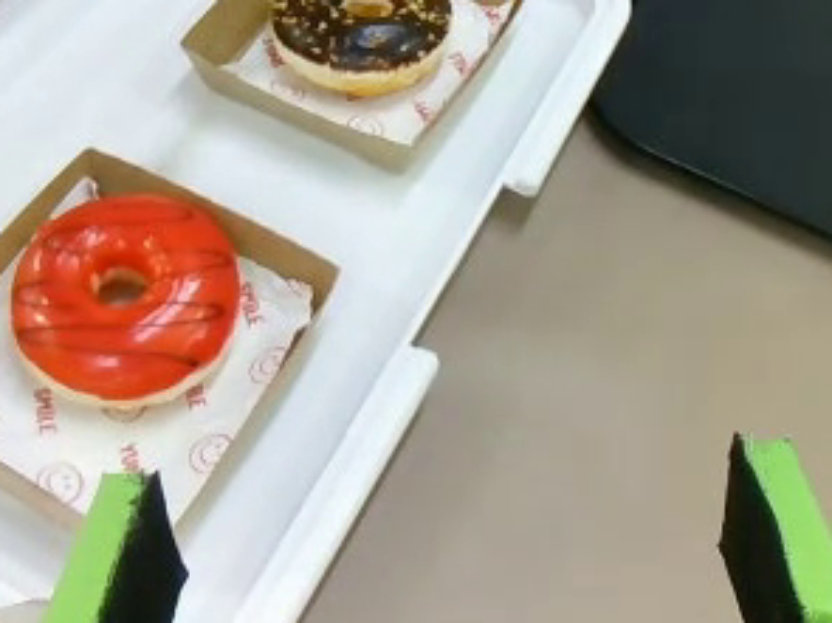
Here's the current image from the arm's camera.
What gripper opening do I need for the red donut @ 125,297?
9.2 cm

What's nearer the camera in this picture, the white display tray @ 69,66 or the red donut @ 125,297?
the red donut

